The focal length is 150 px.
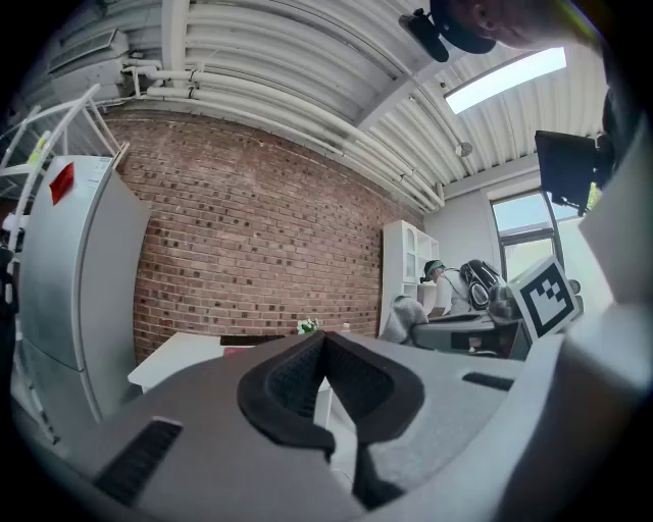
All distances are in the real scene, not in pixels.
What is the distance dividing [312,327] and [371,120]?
1.895m

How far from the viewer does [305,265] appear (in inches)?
49.43

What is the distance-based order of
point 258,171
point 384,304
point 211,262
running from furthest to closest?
point 384,304 → point 258,171 → point 211,262

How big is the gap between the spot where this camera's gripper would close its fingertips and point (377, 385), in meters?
0.059

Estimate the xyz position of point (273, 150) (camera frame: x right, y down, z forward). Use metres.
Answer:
(-0.458, -0.987, 1.207)

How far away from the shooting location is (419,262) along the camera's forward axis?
5.414ft

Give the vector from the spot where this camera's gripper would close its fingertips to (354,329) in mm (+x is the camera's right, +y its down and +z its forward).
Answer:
(298, 671, 1323)

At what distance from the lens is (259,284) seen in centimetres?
105.2

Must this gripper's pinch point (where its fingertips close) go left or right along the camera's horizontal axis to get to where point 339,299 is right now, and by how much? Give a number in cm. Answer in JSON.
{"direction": "right", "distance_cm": 13.4}

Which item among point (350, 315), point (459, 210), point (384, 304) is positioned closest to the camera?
point (350, 315)

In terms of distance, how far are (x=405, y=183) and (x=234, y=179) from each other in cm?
194.7

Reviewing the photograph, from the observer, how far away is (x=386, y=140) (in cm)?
148.4

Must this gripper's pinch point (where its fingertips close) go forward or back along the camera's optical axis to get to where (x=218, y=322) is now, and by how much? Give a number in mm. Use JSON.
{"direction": "forward", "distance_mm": 762}

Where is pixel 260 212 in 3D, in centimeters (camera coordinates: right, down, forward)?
(-48.5, -34.6, 110.7)

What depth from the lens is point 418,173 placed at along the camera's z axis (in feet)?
6.332

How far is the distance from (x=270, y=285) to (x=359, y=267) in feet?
2.956

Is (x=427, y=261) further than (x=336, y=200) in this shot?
Yes

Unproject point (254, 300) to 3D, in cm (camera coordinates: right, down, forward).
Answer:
(-49.4, 30.6, 102.0)

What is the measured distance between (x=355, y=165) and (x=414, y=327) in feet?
6.232

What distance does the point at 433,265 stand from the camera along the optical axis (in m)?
1.268

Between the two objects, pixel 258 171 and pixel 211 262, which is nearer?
pixel 211 262

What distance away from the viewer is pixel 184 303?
2.529 ft

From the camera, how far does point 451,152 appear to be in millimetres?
1520

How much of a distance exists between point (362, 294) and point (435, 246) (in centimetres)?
145.0

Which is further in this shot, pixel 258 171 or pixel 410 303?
pixel 258 171

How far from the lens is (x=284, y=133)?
123.2 cm

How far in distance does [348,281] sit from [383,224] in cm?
92.1
